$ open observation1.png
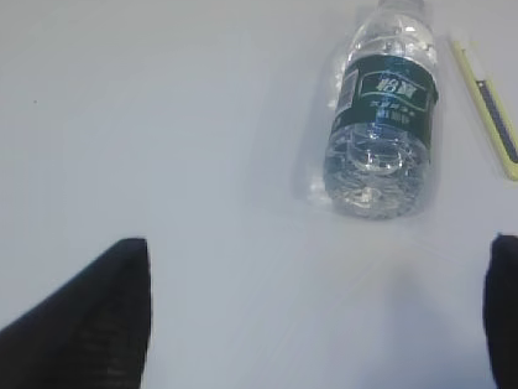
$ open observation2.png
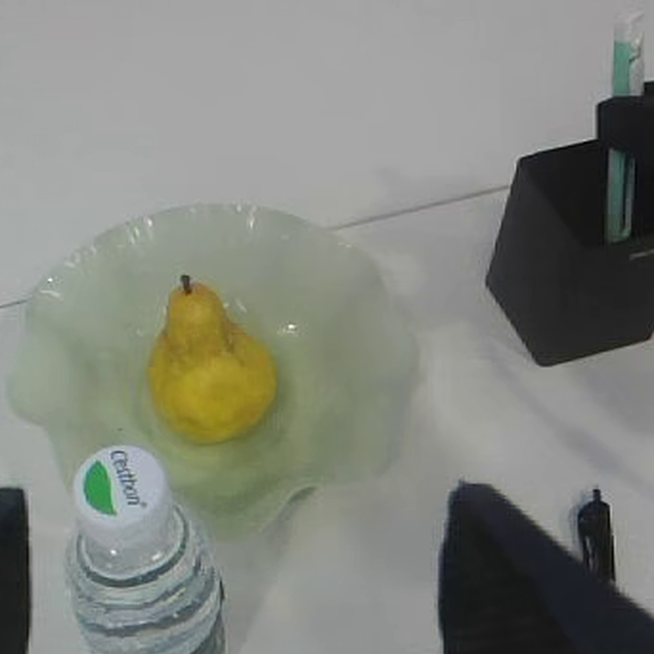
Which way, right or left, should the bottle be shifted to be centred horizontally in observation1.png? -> left
